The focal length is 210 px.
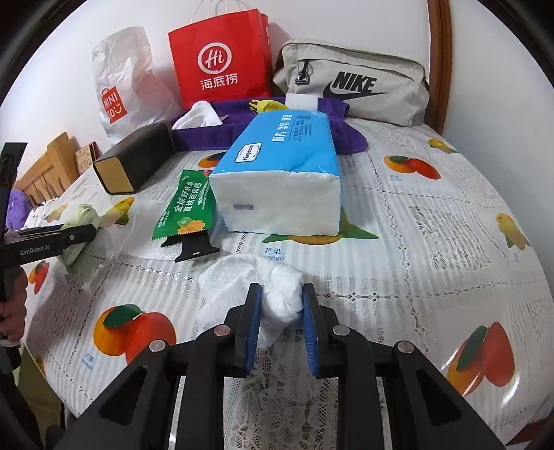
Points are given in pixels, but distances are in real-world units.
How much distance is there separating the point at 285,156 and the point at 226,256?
78 mm

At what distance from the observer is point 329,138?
6.22 inches

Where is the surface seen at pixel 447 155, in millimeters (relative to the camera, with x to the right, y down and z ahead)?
(292, -140, 271)

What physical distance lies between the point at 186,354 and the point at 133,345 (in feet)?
0.265

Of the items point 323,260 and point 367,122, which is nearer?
point 323,260

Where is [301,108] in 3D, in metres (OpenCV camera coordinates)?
(0.030, -0.193, 0.283)

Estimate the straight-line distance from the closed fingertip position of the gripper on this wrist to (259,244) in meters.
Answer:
0.046

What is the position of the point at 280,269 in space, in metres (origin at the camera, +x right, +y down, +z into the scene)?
(-0.001, 0.021, 0.129)

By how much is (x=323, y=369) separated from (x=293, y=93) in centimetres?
48.7

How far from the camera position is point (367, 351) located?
61mm

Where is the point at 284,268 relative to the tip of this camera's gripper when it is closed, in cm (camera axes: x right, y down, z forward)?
(0.0, -1.6, 0.0)

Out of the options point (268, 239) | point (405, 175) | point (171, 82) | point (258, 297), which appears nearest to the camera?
point (258, 297)

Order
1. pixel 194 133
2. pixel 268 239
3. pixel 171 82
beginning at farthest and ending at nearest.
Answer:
pixel 171 82
pixel 194 133
pixel 268 239

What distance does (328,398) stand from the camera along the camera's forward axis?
83 millimetres

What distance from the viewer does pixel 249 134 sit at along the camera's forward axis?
6.84 inches

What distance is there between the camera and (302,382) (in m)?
0.090

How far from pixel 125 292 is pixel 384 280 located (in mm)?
193

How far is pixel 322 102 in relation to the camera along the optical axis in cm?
37.0

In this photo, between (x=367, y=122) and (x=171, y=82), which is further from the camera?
(x=171, y=82)

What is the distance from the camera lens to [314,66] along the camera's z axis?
34.2 centimetres

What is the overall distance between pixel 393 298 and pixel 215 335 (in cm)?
10.7

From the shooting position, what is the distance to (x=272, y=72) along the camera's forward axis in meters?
0.422

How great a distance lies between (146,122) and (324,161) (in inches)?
20.53

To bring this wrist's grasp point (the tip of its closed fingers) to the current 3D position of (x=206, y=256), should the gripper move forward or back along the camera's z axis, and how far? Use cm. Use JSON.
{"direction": "forward", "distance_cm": 2.4}

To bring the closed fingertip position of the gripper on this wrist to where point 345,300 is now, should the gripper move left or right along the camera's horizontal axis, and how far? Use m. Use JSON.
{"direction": "right", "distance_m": 0.038}

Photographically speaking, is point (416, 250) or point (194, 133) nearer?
point (416, 250)

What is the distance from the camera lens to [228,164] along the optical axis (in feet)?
0.450
